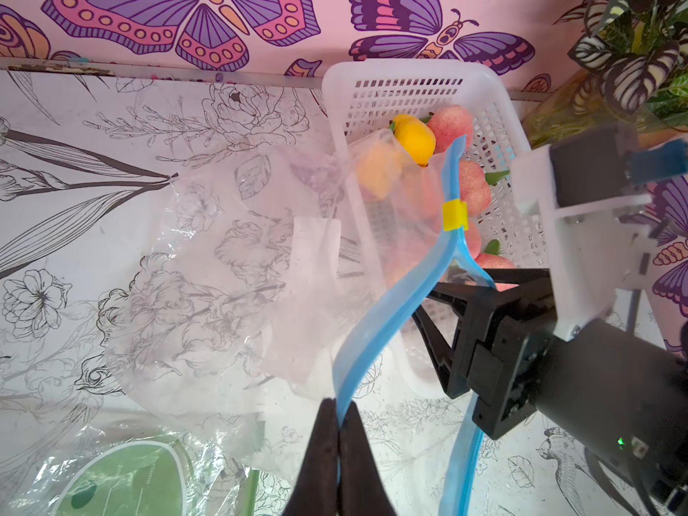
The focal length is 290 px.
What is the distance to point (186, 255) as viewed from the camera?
33.3 centimetres

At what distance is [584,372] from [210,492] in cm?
33.8

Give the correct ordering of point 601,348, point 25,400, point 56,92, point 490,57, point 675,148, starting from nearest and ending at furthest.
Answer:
point 675,148, point 601,348, point 25,400, point 56,92, point 490,57

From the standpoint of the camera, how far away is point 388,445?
0.354 m

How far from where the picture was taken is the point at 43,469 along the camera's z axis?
0.858ft

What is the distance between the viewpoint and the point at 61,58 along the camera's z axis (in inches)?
13.87

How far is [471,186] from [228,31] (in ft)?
1.210

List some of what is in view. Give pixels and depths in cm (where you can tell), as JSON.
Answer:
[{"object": "clear zip-top bag", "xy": [217, 277]}, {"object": "white basket", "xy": [406, 75], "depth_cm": 36.0}, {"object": "yellow slider", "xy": [453, 215]}]

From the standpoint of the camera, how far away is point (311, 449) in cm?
7.3

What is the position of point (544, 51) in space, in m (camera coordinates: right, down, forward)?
(0.360, -0.347, 0.518)

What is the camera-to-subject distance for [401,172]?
36.7 centimetres

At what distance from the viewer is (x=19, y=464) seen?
0.846 ft

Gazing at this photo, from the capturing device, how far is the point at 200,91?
37.9cm

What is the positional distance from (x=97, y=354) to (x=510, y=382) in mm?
362

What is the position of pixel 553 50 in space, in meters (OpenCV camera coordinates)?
(0.376, -0.349, 0.518)

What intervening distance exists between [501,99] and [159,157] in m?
0.454

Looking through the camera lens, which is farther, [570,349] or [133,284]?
[133,284]

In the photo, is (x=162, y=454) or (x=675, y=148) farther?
(x=162, y=454)
